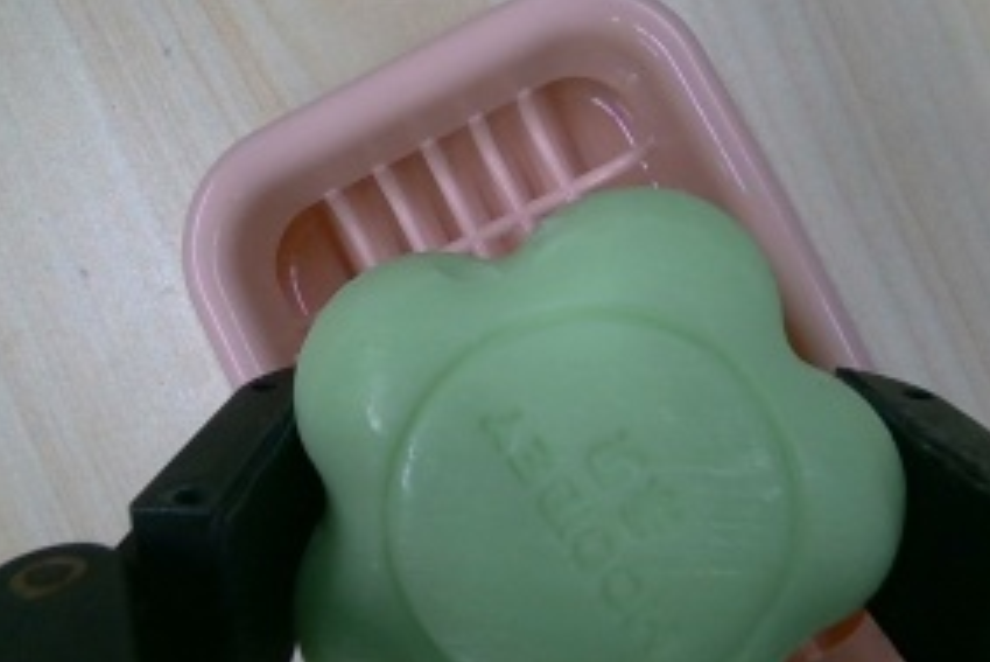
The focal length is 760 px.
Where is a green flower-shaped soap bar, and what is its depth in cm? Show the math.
Location: (613, 485)
Endpoints: (327, 483), (900, 483)
Apparent span = 900 − 327 = 573 px
Physical span ≈ 5.6 cm
Distance = focal length × physical span / apparent span = 760 × 5.6 / 573 = 7.4 cm
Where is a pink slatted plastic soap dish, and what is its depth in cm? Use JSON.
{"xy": [561, 103], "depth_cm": 11.8}
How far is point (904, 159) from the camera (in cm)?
13.9
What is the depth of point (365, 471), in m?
0.071
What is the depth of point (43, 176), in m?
0.143
